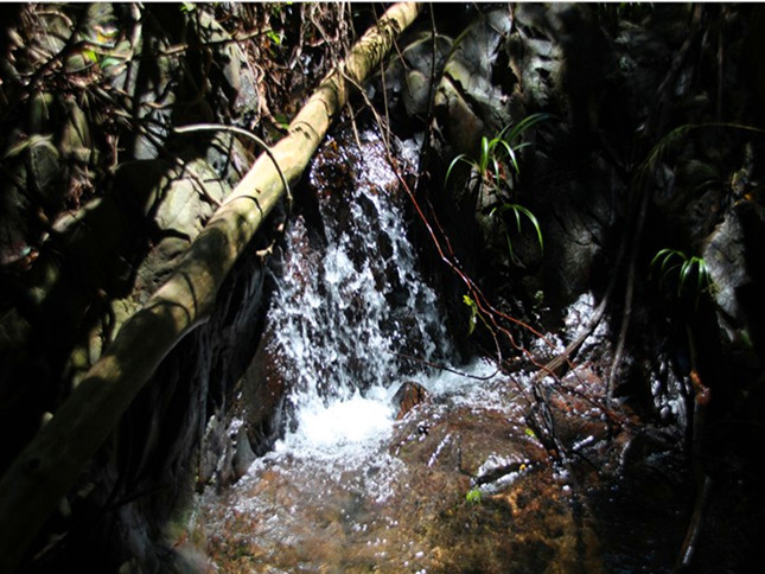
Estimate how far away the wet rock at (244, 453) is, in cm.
322.9
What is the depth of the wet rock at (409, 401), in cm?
366.4
